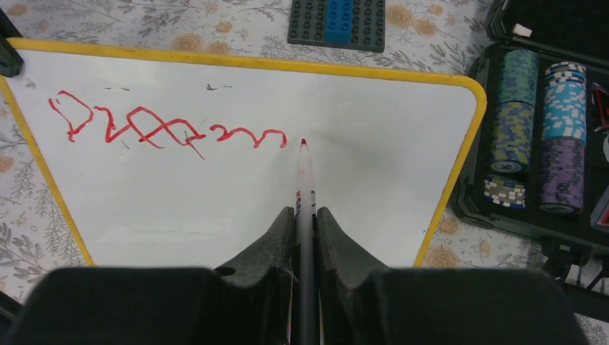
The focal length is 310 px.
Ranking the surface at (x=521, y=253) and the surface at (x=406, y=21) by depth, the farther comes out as the surface at (x=406, y=21).
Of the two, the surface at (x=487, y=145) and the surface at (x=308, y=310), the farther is the surface at (x=487, y=145).
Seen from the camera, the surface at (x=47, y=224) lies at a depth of 32.9 centimetres.
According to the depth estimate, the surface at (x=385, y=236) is 25.4 centimetres from the camera.
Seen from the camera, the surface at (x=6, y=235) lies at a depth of 32.5 centimetres.
